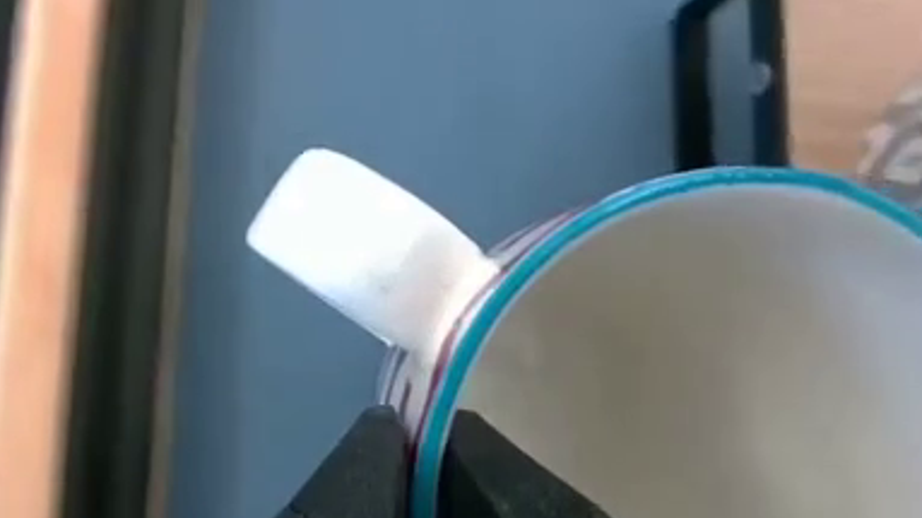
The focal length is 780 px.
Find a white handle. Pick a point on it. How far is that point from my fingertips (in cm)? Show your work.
Where the fingertips would meet: at (420, 443), depth ≈ 11.0 cm
White handle: at (355, 254), depth ≈ 10.1 cm
Forward = object depth − fingertip depth = 10.1 − 11.0 = -0.9 cm
Right of the fingertips ≈ -0.9 cm
Down from the fingertips ≈ -2.6 cm
Total distance = √(forward² + right² + down²) = √((-0.9)² + (-0.9)² + (-2.6)²) = 2.9 cm
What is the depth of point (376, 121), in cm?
20.6
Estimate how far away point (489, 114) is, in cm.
21.0
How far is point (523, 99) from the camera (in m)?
0.21
